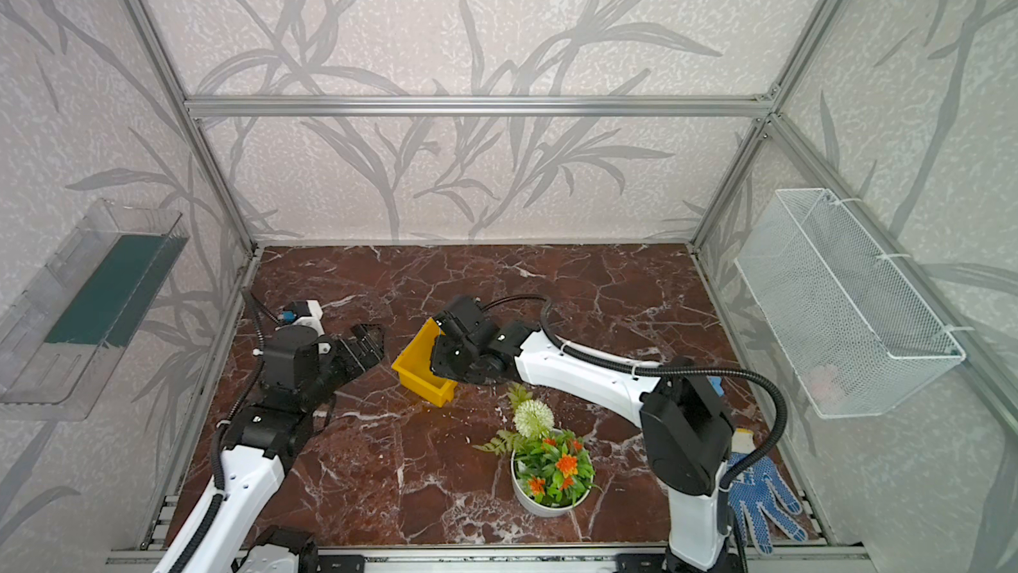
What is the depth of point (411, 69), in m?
0.927
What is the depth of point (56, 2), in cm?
68.2
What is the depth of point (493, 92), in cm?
97.3
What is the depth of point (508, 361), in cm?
63.6
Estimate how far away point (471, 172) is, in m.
1.117
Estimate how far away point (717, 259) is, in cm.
121.9
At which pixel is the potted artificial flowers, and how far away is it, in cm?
(553, 467), 68.5 cm
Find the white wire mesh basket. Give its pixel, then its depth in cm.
(855, 349), 77.9 cm
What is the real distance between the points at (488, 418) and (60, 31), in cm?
93.3
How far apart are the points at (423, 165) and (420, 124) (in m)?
0.102
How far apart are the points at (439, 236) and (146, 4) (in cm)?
75.7
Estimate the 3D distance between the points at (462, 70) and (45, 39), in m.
0.653
